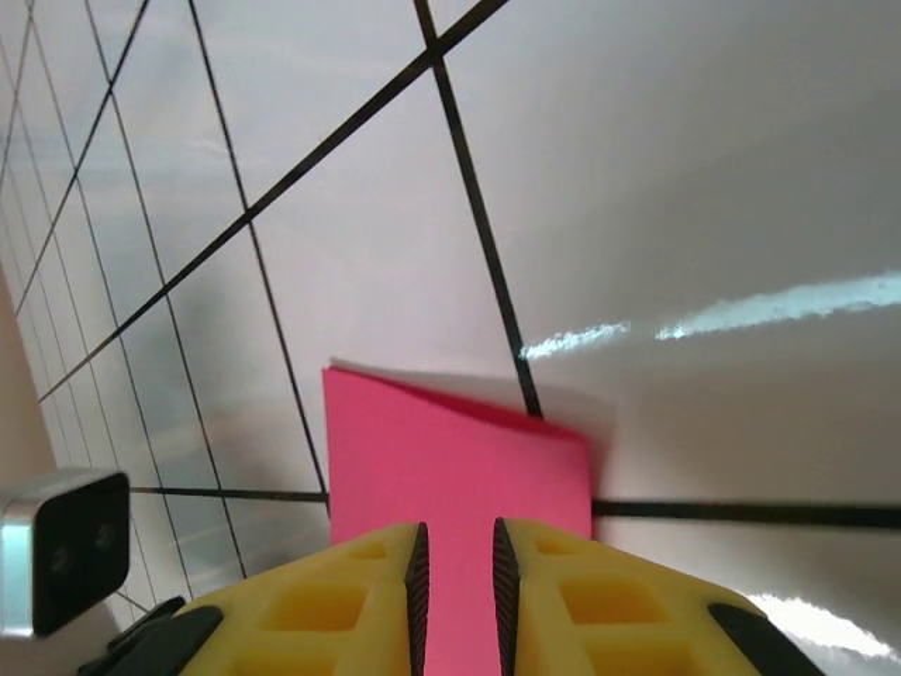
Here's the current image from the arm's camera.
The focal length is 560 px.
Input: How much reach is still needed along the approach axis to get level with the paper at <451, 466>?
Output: 4.4 cm
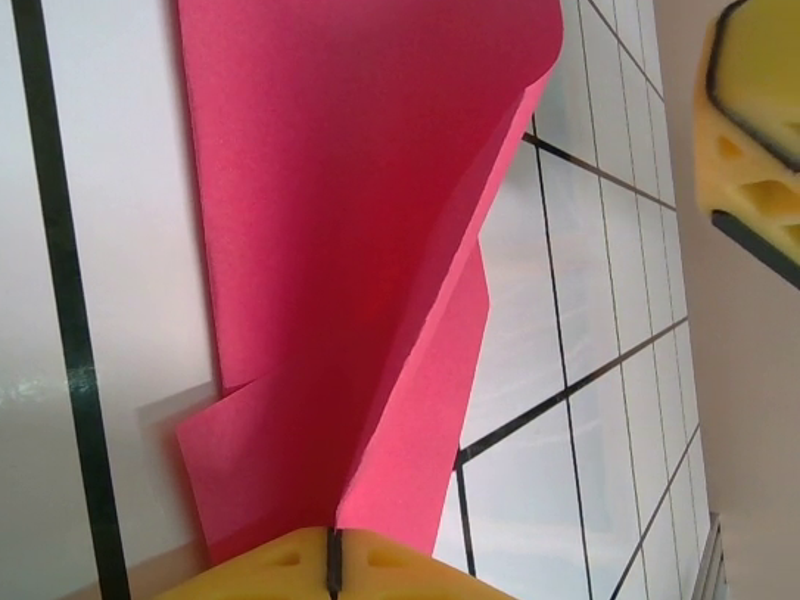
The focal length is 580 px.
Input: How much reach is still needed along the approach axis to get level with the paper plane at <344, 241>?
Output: 3.9 cm
